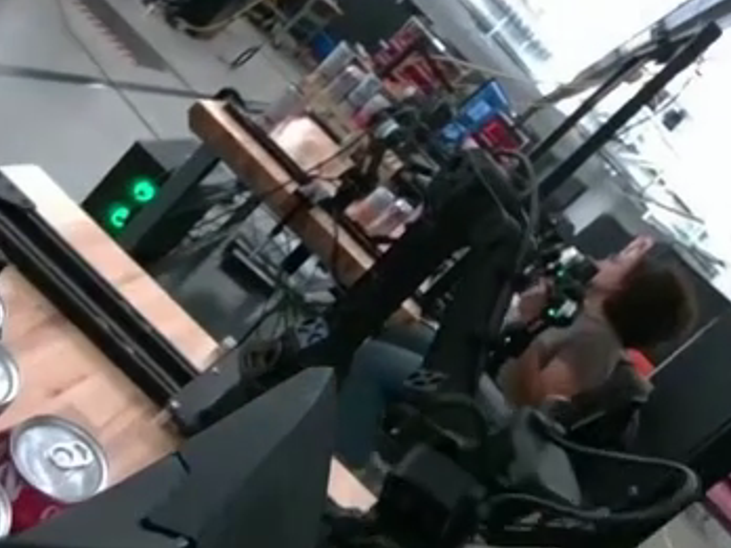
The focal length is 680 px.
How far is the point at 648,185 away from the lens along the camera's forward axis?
171.44 inches

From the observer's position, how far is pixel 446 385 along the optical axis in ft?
1.788

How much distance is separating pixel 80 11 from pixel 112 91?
0.929 metres

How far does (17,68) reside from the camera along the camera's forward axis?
128.93 inches

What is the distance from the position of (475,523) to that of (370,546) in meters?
0.068

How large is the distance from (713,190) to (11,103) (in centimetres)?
393.5

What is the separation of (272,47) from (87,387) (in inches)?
204.53

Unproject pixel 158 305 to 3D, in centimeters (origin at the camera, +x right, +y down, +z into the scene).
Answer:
(-25.1, 3.9, 87.1)

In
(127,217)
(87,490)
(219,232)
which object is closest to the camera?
(87,490)

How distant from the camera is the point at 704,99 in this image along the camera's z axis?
4170 mm

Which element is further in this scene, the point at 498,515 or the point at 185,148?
the point at 185,148

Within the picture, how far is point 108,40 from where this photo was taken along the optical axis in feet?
14.257

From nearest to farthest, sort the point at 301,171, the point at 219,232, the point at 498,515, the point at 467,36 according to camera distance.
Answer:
1. the point at 498,515
2. the point at 301,171
3. the point at 219,232
4. the point at 467,36

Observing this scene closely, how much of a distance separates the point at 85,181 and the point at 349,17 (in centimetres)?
279.9

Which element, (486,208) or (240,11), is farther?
(240,11)

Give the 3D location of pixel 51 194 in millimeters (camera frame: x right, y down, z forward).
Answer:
(-384, -98, 885)

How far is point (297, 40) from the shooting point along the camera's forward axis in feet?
17.579

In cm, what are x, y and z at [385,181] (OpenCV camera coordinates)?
(6.7, -28.2, 209.4)

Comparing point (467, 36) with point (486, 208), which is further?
point (467, 36)

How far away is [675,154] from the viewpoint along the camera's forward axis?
4272 mm

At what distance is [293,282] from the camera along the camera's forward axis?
118.03 inches

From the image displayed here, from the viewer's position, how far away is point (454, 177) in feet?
2.127

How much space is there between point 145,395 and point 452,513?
428 millimetres
